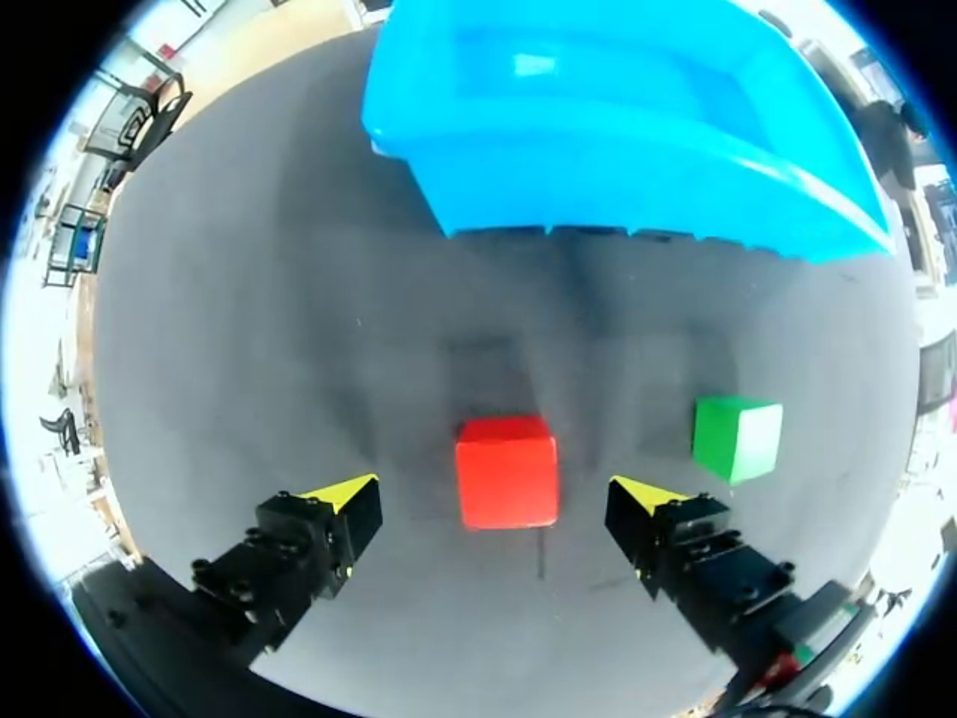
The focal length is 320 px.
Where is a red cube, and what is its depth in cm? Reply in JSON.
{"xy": [506, 455], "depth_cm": 8.8}
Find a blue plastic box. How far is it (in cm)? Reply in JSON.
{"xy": [636, 115], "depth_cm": 3.9}
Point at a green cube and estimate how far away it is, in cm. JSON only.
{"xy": [736, 442], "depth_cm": 8.7}
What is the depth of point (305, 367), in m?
0.114
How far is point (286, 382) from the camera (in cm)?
11.5
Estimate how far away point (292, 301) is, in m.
0.113
